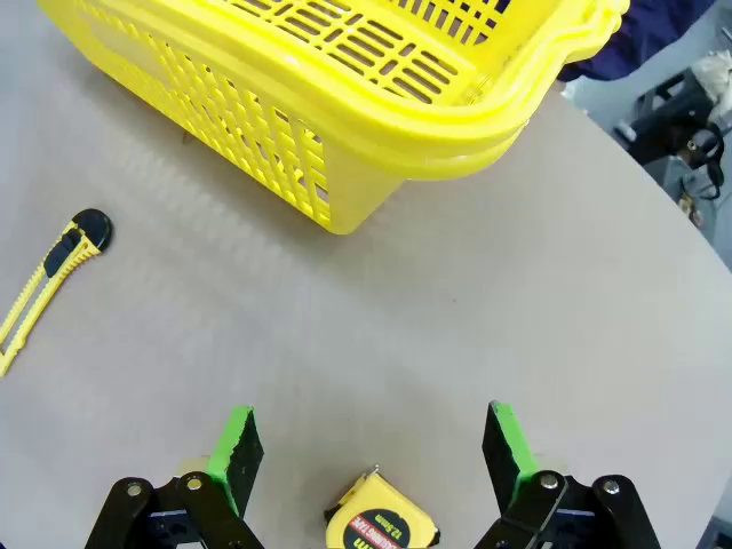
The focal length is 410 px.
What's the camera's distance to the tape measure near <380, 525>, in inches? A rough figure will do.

8

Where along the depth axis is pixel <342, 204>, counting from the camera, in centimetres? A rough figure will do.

19

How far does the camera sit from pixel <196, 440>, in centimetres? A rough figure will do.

23

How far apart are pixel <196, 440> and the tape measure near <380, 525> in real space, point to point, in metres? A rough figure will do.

0.12

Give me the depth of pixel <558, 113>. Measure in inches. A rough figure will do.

12

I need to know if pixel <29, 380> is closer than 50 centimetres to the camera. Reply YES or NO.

YES

